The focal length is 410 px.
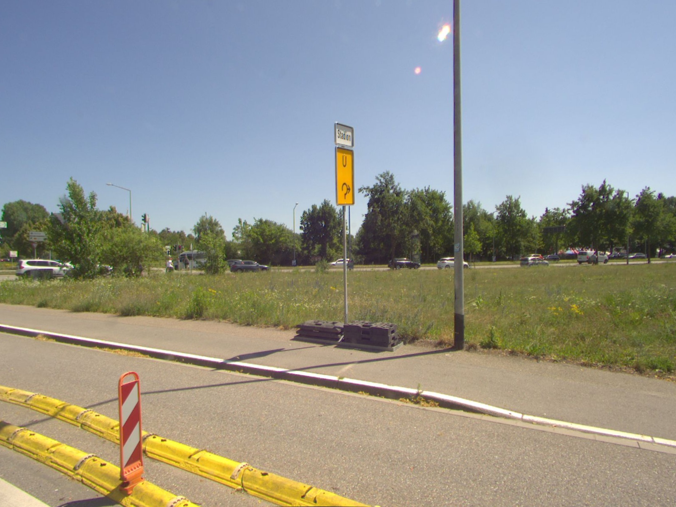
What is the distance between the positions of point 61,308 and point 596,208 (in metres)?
61.6

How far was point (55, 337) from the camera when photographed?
815 centimetres

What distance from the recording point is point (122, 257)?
25.8 metres

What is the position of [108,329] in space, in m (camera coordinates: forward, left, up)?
(8.59, 4.88, -1.55)

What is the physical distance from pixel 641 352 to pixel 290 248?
6915cm

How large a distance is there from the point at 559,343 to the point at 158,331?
733cm

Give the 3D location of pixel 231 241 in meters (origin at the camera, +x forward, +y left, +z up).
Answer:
(72.91, 19.02, 2.12)

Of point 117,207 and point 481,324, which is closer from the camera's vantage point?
point 481,324

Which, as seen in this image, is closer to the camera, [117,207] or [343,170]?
[343,170]

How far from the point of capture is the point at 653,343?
6.50 metres

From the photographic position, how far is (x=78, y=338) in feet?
25.5

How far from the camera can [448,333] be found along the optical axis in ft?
22.3

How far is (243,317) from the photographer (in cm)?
904

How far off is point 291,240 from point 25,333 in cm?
6571

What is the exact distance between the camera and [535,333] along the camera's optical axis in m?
7.16

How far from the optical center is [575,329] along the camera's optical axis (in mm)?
7457

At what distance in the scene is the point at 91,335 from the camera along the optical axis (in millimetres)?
7989

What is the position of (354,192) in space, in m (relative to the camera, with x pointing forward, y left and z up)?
(7.25, -0.28, 1.02)

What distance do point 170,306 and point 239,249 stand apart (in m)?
61.1

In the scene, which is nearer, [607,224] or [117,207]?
[607,224]

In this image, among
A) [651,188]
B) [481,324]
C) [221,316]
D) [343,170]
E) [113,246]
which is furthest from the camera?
[651,188]

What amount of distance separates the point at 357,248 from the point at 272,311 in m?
71.3

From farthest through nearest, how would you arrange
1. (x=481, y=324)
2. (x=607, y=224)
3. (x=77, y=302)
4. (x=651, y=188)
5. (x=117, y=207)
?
(x=117, y=207), (x=651, y=188), (x=607, y=224), (x=77, y=302), (x=481, y=324)
